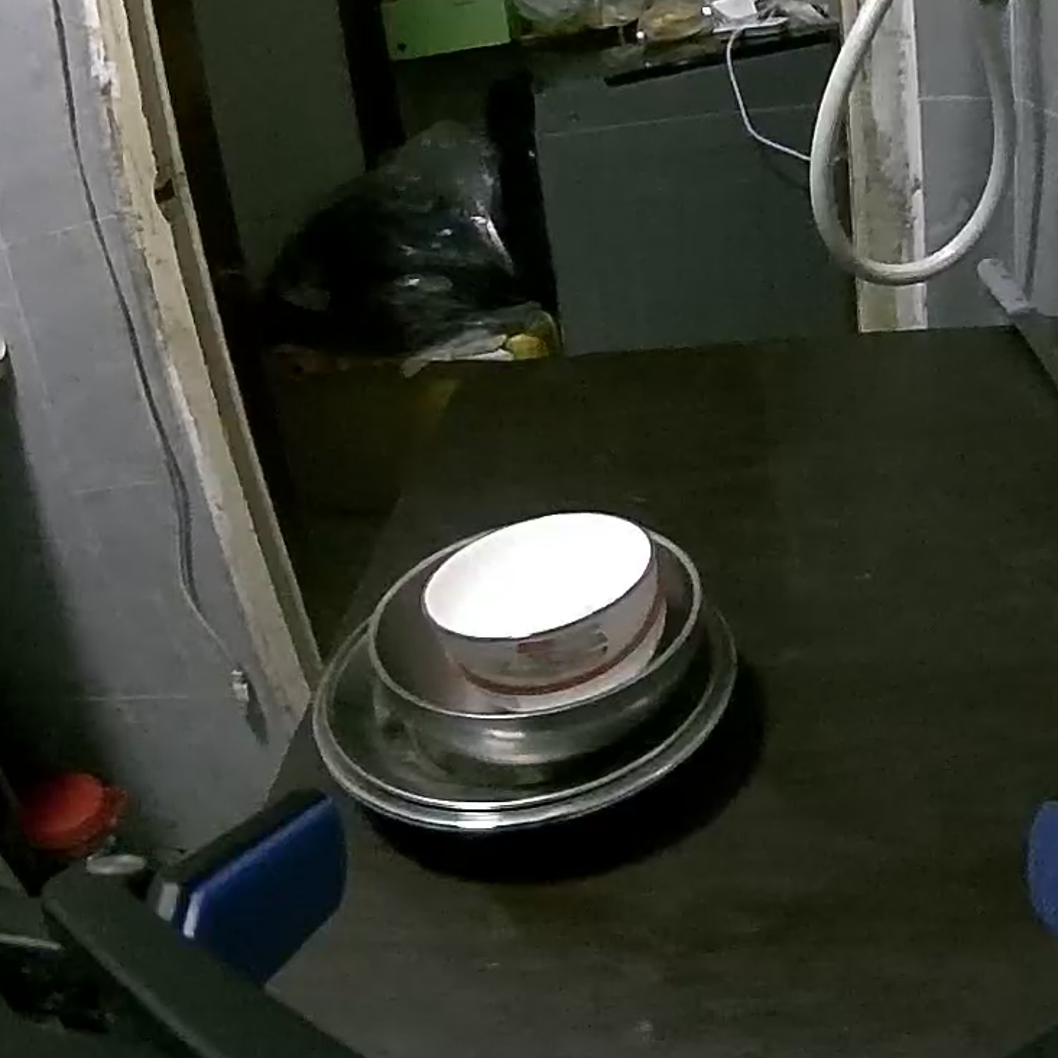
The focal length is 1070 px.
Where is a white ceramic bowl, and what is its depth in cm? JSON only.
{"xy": [548, 606], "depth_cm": 37.3}
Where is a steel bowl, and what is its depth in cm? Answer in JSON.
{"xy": [453, 716], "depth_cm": 35.4}
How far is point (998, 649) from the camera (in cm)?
44.7
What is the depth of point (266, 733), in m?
1.295
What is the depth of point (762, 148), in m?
1.301
